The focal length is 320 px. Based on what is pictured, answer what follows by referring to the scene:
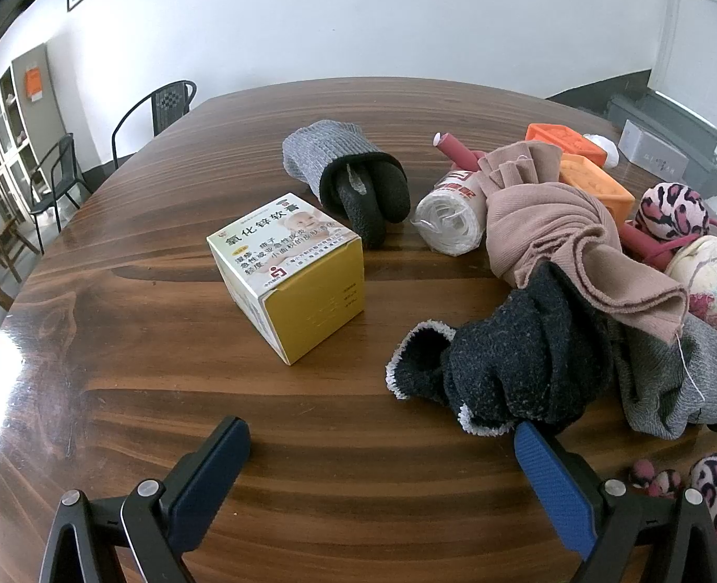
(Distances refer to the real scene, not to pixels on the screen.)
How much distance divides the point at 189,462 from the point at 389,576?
0.074 metres

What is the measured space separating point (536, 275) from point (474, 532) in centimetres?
9.4

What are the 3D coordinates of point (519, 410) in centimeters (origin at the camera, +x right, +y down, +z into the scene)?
(5.1, 3.7, 8.8)

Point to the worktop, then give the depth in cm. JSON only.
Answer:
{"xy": [142, 352], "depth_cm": 14.1}

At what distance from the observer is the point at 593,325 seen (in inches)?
3.37

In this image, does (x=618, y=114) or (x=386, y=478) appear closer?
(x=386, y=478)

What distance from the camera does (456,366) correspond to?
0.326 ft

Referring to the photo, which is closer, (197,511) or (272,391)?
(197,511)

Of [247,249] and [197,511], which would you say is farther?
[247,249]

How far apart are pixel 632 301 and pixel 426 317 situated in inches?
3.58

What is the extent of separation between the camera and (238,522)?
8.8 centimetres

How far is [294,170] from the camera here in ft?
0.691

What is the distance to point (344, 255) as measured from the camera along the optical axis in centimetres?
11.9

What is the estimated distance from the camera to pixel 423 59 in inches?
54.91

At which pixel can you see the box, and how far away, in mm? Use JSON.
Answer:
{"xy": [286, 273], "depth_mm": 109}

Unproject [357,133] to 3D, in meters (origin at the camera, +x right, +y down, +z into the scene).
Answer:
(-0.002, -0.107, 0.199)

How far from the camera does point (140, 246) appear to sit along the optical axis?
0.206m

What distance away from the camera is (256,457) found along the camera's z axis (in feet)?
0.346

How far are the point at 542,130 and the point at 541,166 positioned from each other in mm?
101
